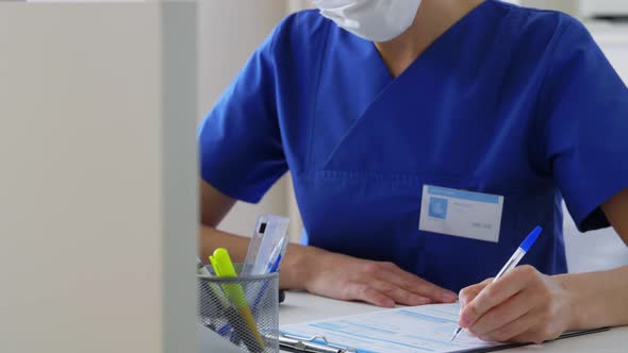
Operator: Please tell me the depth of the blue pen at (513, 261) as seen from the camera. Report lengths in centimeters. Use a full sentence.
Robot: The blue pen at (513, 261) appears at a camera distance of 127.7 cm.
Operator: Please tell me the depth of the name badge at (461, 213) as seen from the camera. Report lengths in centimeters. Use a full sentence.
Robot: The name badge at (461, 213) appears at a camera distance of 153.5 cm.
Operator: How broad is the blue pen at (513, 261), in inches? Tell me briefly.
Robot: Width-wise, the blue pen at (513, 261) comes in at 0.3 in.
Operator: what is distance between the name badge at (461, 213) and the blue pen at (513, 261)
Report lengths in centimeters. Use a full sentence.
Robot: The actual distance between the name badge at (461, 213) and the blue pen at (513, 261) is close to 26.1 cm.
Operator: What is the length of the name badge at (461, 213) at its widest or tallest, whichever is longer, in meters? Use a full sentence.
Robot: The overall length of the name badge at (461, 213) works out to 0.091 m.
